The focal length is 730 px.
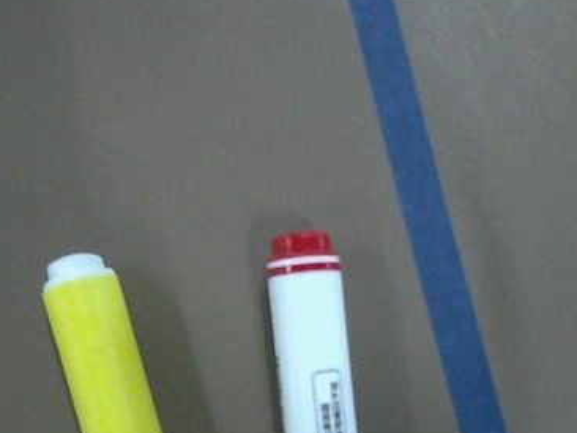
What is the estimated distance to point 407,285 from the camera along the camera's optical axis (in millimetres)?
161

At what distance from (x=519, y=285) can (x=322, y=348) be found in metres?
0.048

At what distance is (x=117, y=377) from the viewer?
15.1 centimetres

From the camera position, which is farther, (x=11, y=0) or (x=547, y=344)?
(x=11, y=0)

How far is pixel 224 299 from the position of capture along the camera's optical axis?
163mm

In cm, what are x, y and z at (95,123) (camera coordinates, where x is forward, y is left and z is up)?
(17.2, 4.4, 2.1)

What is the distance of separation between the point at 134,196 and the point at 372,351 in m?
0.064

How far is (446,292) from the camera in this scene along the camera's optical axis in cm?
16.0

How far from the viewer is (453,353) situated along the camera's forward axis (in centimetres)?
15.8

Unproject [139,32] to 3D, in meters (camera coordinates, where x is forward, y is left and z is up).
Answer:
(0.175, 0.034, 0.042)

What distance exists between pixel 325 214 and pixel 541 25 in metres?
0.066

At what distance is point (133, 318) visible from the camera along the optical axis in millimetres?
164

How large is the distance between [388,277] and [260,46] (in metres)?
0.061

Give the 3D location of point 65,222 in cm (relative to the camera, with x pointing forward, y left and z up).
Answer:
(16.9, 5.0, -0.2)

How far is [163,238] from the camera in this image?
0.547ft

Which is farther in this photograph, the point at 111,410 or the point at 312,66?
the point at 312,66

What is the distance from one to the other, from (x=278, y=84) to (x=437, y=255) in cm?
5.3

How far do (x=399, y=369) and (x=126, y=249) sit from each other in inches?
2.63

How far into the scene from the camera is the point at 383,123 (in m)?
0.167

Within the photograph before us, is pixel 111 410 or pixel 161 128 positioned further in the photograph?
pixel 161 128

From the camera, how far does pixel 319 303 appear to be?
5.80 inches
